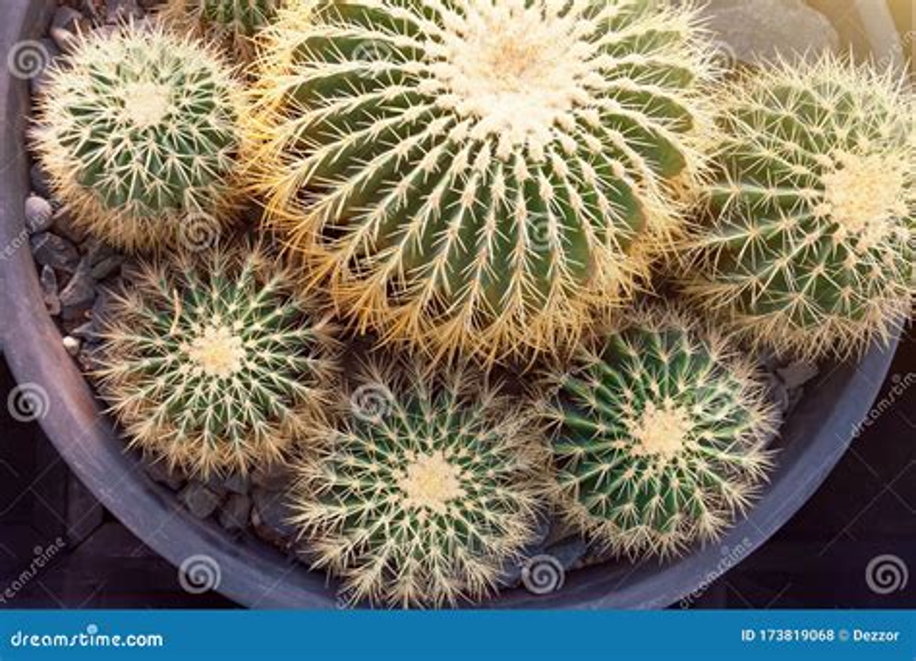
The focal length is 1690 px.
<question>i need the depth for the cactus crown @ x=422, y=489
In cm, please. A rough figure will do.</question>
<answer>82cm</answer>
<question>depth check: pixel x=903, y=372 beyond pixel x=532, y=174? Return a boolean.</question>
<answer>True</answer>
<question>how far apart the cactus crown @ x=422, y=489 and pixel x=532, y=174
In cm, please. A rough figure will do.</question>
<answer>17cm</answer>
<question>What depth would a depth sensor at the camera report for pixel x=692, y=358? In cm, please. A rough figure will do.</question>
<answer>85cm</answer>
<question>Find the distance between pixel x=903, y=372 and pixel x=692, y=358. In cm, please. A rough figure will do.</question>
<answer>24cm</answer>
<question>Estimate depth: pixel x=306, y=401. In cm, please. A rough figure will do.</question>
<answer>84cm</answer>
